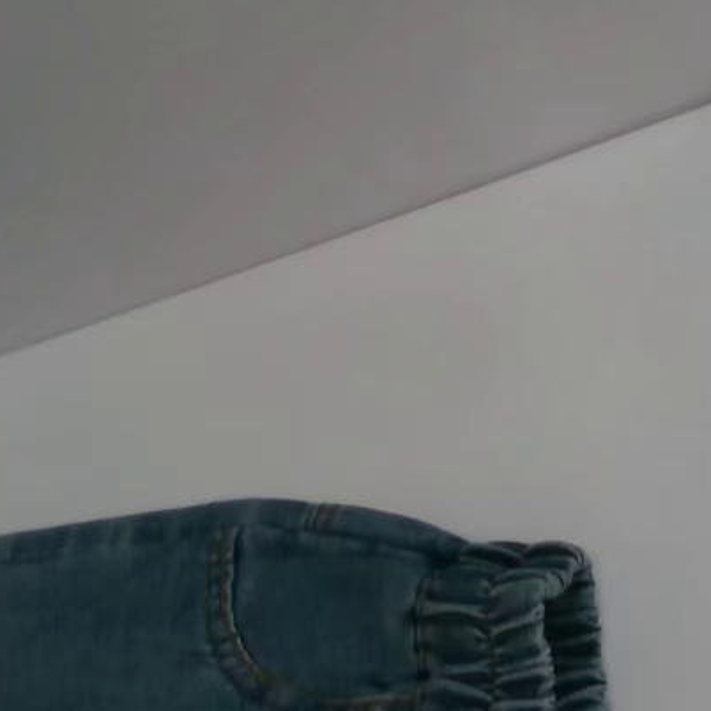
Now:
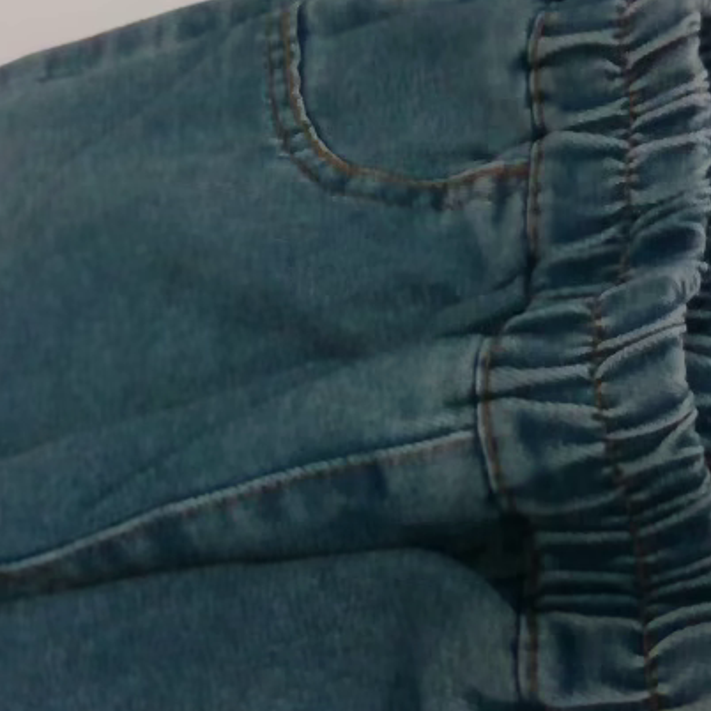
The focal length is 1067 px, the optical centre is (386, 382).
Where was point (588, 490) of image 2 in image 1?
out of view
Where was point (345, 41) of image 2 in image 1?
[272, 569]
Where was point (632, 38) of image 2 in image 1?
[494, 615]
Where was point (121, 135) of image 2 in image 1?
[72, 625]
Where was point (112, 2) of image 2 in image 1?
[77, 498]
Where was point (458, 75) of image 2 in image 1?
[362, 614]
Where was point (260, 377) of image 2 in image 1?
out of view
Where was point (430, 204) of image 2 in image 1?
out of view
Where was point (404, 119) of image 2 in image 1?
[316, 644]
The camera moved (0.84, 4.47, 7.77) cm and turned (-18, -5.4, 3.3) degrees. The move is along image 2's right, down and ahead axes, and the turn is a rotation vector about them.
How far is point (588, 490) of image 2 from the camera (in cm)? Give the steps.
Same point in image 1: out of view, so can't triangulate
Estimated depth ~ 22.4 cm
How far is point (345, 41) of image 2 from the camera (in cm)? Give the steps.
Same point in image 1: (272, 569)
Lens distortion: small
Without the rotation = (272, 569) rotated by (18, 5.4, -3.3) degrees = (375, 234)
Disparity in y = 234 - 41 = 193 px
Pixels from centre = 234 - 382 = -148 px
Depth = (focal length * move down - pixels from centre * move ahead) / disparity = (1067 * 4.47 - (-148) * 7.77) / 193 = (4769.49 - (-1149.96)) / 193 = 5919.45 / 193 = 30.7 cm
